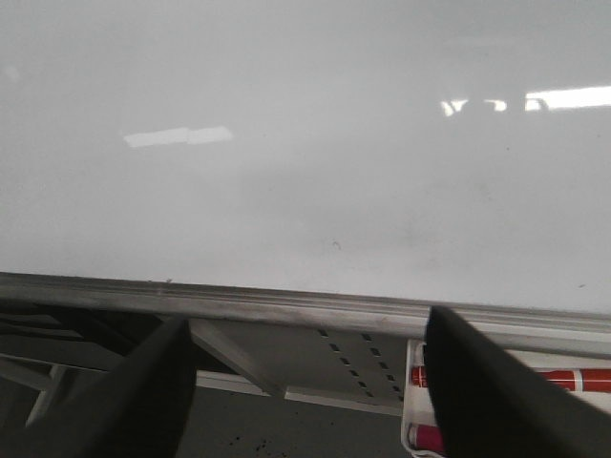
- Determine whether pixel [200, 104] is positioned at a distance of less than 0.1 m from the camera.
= no
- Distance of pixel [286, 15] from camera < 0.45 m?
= yes
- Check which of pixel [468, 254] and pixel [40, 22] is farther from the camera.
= pixel [40, 22]
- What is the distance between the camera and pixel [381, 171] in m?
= 0.209
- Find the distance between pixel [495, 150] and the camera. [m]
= 0.189
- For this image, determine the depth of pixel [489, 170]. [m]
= 0.192
